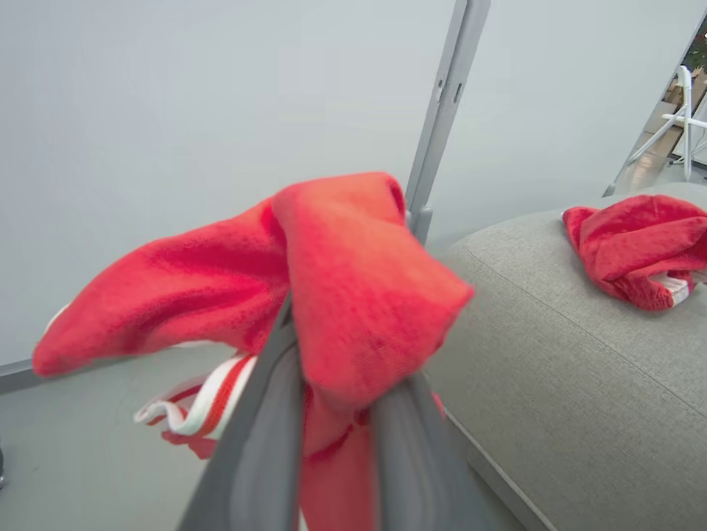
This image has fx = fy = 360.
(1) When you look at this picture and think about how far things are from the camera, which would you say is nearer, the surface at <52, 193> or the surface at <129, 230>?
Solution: The surface at <52, 193> is the nearer one.
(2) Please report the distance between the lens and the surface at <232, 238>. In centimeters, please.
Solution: The camera is 10.5 cm from the surface at <232, 238>.
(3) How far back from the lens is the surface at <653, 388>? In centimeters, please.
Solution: It's 34.9 cm away.
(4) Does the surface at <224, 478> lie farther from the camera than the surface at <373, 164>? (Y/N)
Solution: N
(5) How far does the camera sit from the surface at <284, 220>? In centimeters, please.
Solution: About 9.4 cm.
